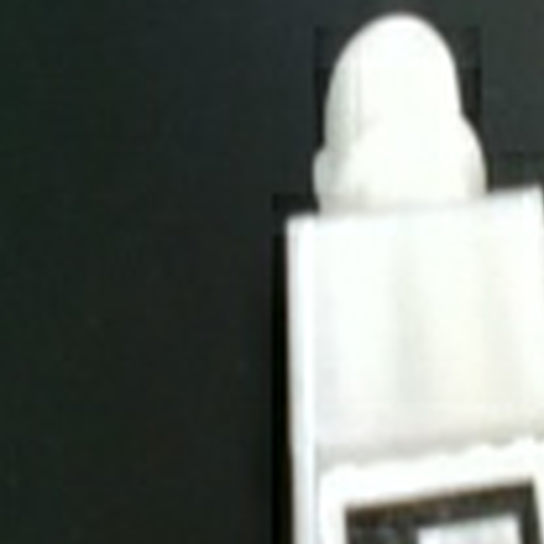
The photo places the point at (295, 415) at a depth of 89 mm.
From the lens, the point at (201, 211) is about 143 mm away.
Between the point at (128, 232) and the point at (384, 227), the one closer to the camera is the point at (384, 227).
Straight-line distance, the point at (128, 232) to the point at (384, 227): 59 mm.
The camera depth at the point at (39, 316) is 138 mm.
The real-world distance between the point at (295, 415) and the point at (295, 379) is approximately 3 mm.
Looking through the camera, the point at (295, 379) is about 90 mm away.
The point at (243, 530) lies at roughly 119 mm from the camera.
